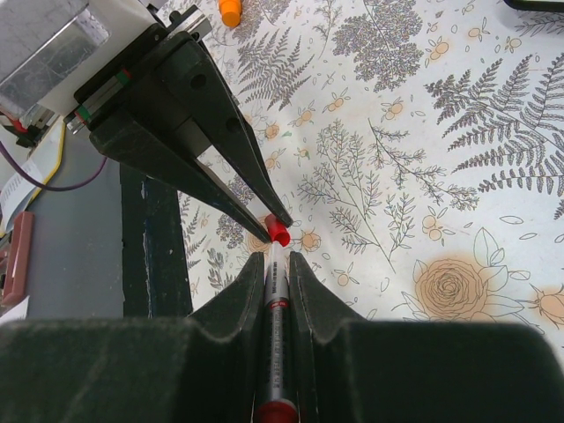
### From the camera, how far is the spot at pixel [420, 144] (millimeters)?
approximately 267 millimeters

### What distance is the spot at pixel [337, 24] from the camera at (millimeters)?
approximately 367 millimeters

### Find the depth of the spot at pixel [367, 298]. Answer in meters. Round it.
approximately 0.25 meters

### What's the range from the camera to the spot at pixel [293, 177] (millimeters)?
approximately 335 millimeters

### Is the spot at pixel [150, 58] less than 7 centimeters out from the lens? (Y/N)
N

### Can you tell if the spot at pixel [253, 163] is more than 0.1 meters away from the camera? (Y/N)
Y

